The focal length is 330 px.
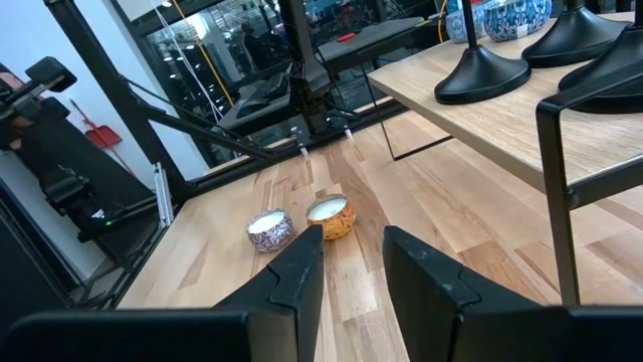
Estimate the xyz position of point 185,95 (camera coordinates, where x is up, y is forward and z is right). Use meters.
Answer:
(0.986, 3.643, -1.612)

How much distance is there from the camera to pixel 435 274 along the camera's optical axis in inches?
2.76

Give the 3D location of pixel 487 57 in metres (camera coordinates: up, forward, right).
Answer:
(0.092, 0.238, 0.117)

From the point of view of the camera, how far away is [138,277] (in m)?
0.527

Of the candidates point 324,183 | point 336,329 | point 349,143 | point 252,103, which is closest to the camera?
point 336,329

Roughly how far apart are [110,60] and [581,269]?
800 millimetres

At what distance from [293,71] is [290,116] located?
43.3cm

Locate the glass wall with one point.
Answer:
(231, 40)

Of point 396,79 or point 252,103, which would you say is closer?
point 396,79

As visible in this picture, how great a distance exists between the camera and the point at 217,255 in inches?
19.36

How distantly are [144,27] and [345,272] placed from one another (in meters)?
3.976

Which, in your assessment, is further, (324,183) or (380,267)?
(324,183)

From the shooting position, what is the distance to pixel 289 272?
7.1 cm

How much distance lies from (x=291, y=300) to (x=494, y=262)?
0.934 feet

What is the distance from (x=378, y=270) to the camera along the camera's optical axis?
1.106ft

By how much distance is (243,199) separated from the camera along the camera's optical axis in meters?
0.652

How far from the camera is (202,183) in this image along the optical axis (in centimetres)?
80.9

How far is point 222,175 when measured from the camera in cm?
80.5
